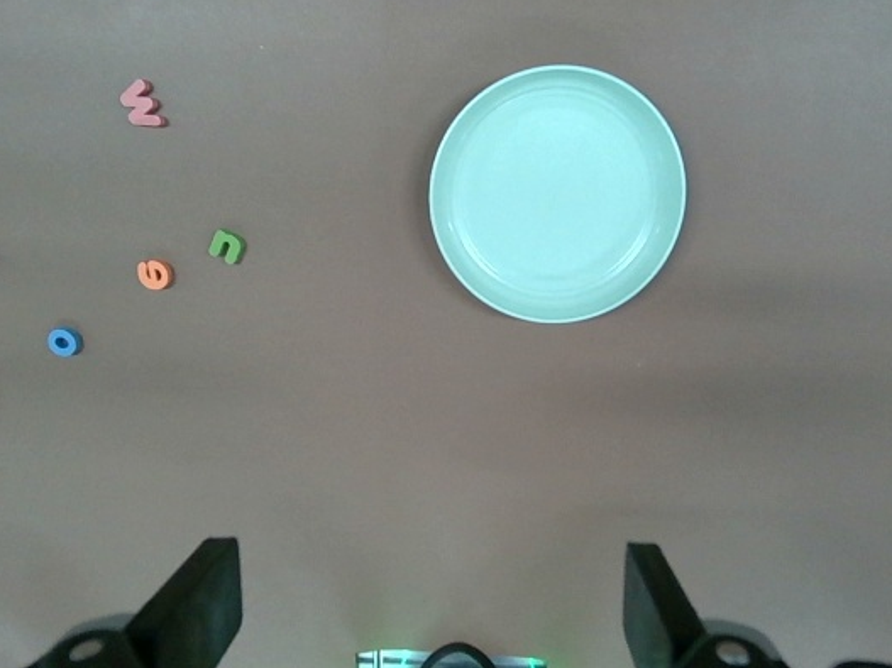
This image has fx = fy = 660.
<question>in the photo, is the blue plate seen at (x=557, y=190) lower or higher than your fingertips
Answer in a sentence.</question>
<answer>In the photo, the blue plate seen at (x=557, y=190) appears higher than the fingertips.</answer>
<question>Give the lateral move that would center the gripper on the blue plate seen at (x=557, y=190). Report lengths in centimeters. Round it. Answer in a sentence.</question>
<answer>The off-center distance of the blue plate seen at (x=557, y=190) from the gripper centerline is 8 cm right.</answer>
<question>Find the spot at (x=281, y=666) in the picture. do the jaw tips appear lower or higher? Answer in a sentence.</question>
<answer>The jaw tips are higher in the picture.</answer>
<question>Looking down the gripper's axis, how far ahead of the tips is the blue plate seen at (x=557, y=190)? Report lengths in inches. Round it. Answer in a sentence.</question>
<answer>Measured along the approach axis, the fingertips are short of the blue plate seen at (x=557, y=190) by 15 in.</answer>
